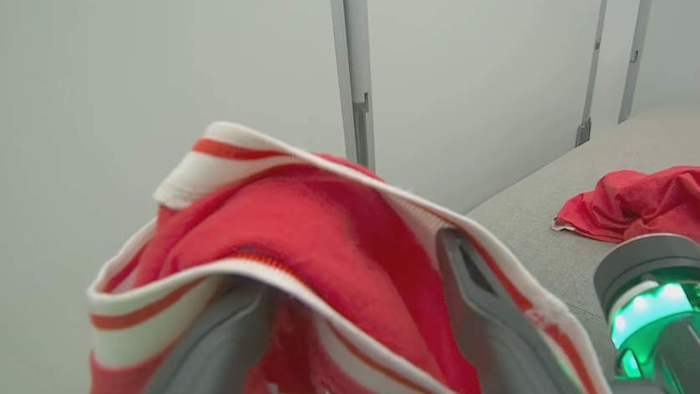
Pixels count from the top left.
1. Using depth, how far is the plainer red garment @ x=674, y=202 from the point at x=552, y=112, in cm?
They're about 97.0 centimetres apart.
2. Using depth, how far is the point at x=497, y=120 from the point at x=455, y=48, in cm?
They're about 28.3 centimetres apart.
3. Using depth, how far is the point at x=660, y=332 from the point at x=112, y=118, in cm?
They're about 52.5 centimetres apart.
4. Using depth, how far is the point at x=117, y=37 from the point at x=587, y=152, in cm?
They're about 78.3 centimetres apart.
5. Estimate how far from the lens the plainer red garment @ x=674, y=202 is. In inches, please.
Around 16.2 inches.
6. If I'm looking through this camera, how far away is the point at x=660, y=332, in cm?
Around 12.0 centimetres.
